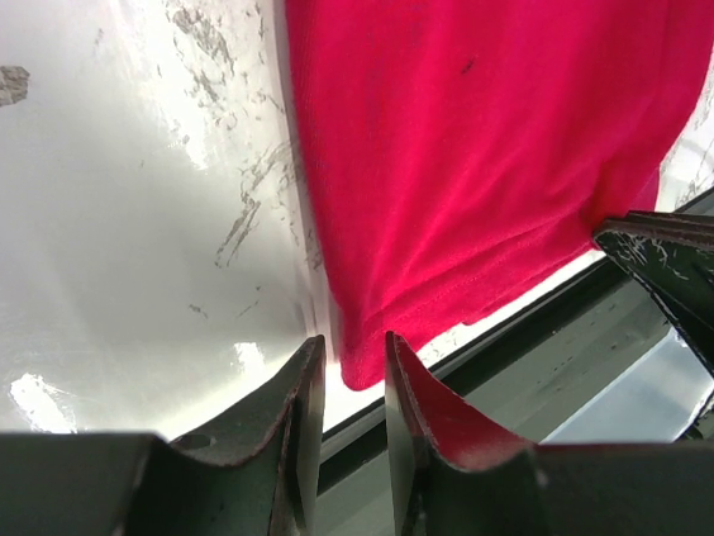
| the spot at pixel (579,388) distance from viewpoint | 13.6 inches |
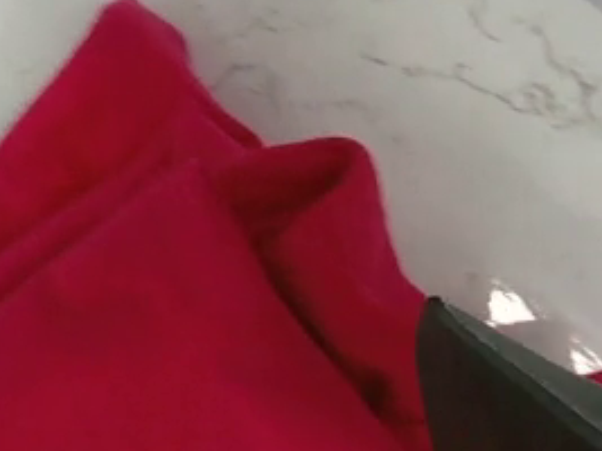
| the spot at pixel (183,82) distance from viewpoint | 8.4 inches |
